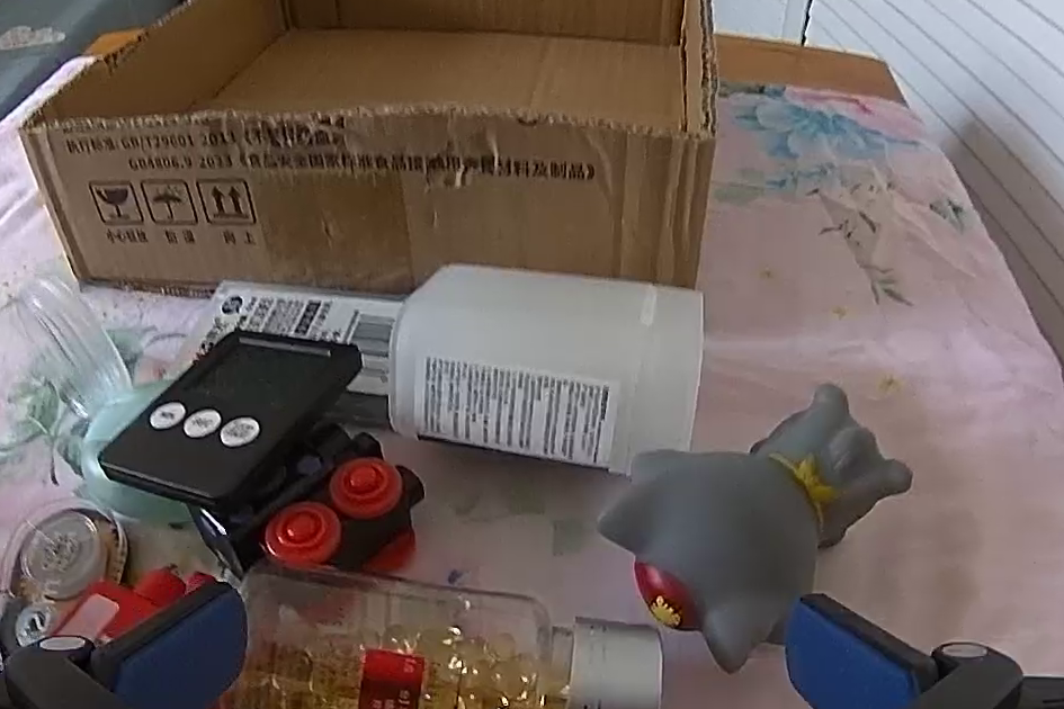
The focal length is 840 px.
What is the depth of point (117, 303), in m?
0.311
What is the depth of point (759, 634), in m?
0.183
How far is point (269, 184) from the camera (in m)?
0.272
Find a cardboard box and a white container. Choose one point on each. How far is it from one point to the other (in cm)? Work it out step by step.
Cardboard box: at (356, 115), depth ≈ 24.8 cm
White container: at (575, 368), depth ≈ 22.6 cm
Offset across the image ≈ 10.4 cm
Depth offset = 24.8 - 22.6 = 2.2 cm
Straight-line distance = √(offset across the image² + depth offset²) = √(10.4² + 2.2²) = 10.6 cm
